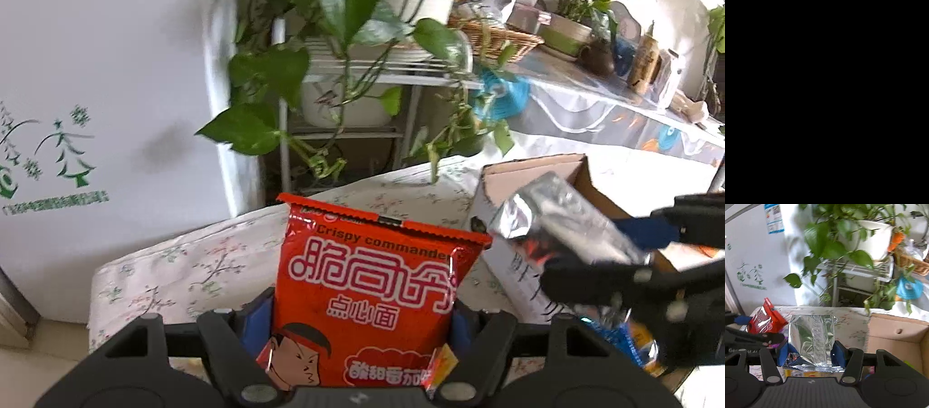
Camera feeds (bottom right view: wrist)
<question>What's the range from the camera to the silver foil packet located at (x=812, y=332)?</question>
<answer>129 mm</answer>
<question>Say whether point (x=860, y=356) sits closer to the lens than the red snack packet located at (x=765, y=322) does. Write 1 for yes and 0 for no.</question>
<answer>1</answer>
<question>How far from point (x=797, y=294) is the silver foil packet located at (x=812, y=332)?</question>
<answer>347 mm</answer>
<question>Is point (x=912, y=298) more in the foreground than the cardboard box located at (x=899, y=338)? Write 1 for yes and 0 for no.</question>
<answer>0</answer>
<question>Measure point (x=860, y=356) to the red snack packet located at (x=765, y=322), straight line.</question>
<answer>156 mm</answer>
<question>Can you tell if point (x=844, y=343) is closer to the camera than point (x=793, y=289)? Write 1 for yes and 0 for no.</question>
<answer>1</answer>
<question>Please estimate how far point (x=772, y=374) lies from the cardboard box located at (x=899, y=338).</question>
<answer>354 mm</answer>
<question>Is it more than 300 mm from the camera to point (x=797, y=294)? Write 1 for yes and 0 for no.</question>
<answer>1</answer>
